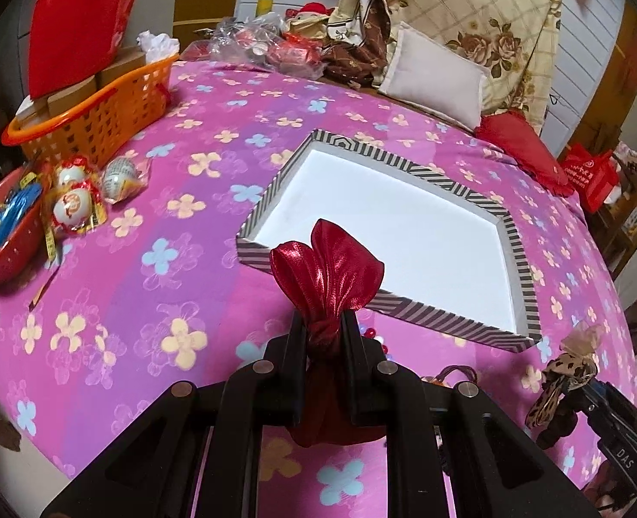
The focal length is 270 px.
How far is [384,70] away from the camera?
2.458ft

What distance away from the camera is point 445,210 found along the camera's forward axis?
1.144ft

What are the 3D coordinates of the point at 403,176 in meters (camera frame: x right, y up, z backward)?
(0.123, 0.120, -0.359)

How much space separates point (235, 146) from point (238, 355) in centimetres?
29.2

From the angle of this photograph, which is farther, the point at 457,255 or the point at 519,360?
the point at 457,255

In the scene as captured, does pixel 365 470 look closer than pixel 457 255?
Yes

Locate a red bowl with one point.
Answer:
(7, 249)

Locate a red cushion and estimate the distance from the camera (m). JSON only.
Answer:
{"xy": [524, 149], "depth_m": 0.628}

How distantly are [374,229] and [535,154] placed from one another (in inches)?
31.35

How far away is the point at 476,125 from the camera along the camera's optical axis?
76.0 centimetres

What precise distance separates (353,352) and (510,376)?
254 mm

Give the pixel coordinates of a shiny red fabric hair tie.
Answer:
(326, 274)

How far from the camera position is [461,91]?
73.4cm

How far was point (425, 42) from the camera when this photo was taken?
0.709 meters

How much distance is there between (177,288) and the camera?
210 millimetres

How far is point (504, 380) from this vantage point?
0.692ft

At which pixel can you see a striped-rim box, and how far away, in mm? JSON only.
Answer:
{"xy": [412, 169], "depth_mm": 349}

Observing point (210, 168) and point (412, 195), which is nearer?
point (210, 168)

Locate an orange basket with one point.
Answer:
(110, 111)

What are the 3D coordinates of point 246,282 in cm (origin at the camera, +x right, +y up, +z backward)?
(-6.3, -2.1, -22.9)

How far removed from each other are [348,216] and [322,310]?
0.679 feet

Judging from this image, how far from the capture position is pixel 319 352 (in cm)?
10.5
